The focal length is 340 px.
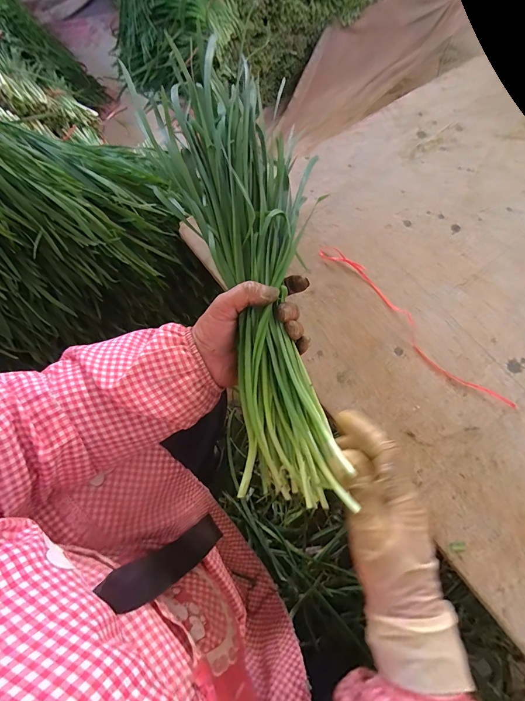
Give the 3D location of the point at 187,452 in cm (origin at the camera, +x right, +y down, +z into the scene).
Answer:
(-14.1, 19.1, 64.1)

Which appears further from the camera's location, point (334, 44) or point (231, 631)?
point (334, 44)

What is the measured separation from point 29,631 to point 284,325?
0.243 m

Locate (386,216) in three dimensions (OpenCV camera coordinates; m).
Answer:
(0.177, -0.192, 0.489)

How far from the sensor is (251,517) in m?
0.594

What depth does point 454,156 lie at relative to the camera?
53.1 centimetres

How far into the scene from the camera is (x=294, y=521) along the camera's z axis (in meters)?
0.566

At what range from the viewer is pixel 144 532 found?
33.8 centimetres

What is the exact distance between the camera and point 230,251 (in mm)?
307

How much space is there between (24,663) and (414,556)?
21.6 centimetres

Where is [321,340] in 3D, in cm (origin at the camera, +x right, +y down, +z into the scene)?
(7.3, -1.2, 42.4)

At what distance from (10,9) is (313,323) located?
1145 millimetres

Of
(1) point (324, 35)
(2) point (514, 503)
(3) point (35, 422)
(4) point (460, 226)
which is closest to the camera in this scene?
(3) point (35, 422)

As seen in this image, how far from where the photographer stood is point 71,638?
16.0 cm

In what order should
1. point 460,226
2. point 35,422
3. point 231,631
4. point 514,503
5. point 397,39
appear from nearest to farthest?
point 35,422 → point 231,631 → point 514,503 → point 460,226 → point 397,39

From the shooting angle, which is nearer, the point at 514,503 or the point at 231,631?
the point at 231,631

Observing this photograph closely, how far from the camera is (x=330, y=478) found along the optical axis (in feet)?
0.796

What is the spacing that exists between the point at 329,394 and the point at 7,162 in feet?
1.837

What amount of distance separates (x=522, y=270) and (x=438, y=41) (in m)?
1.174

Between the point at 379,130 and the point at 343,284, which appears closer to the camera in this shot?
the point at 343,284

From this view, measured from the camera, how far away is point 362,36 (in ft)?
3.294

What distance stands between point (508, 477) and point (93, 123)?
3.691ft

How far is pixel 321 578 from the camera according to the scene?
1.703ft
